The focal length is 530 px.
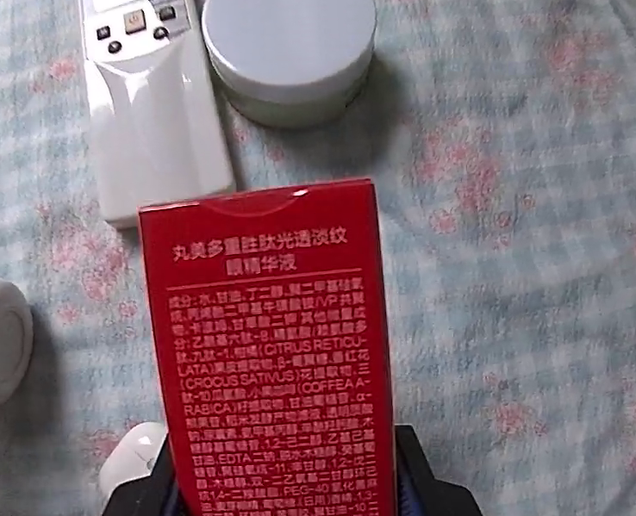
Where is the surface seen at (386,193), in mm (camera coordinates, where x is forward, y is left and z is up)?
(233, -31, 29)

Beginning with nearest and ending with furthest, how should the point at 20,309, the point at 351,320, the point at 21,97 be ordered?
the point at 351,320
the point at 20,309
the point at 21,97

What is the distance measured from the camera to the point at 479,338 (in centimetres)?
22.4

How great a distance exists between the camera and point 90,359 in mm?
219

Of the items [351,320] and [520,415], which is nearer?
[351,320]

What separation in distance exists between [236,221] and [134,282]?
0.155 m

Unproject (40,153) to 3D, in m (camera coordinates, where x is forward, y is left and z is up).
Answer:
(0.231, 0.135, 0.054)

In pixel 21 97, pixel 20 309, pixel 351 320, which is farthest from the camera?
pixel 21 97

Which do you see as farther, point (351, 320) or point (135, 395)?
point (135, 395)

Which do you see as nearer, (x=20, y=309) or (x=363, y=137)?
(x=20, y=309)

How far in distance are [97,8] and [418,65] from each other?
0.535 feet

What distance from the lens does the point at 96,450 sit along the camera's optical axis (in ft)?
0.691

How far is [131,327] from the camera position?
0.224m

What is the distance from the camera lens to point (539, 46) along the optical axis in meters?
0.247

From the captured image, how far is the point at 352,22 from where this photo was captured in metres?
0.208

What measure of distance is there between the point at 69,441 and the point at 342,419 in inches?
7.01

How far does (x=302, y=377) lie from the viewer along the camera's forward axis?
0.090 metres

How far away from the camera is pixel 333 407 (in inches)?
3.54

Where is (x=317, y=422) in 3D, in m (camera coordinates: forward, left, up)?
(0.090, 0.000, -0.029)

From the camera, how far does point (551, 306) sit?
226 mm

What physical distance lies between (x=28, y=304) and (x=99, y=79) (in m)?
0.112

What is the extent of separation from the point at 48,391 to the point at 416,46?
241 mm

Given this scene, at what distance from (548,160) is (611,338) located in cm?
9.0
